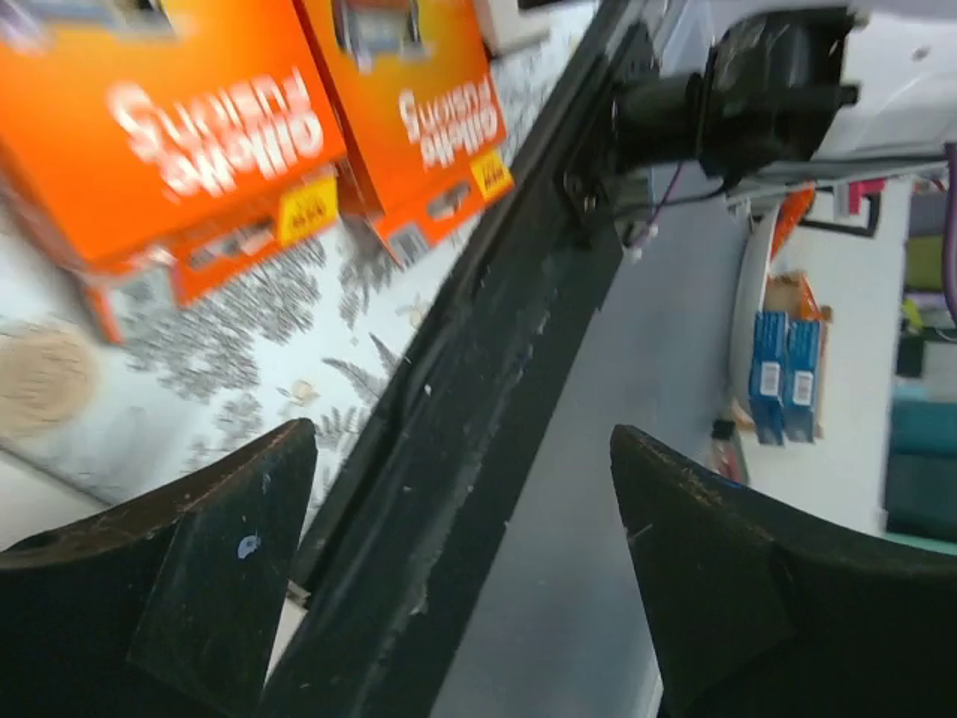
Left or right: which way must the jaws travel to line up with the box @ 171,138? left
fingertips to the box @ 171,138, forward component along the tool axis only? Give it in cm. 7.2
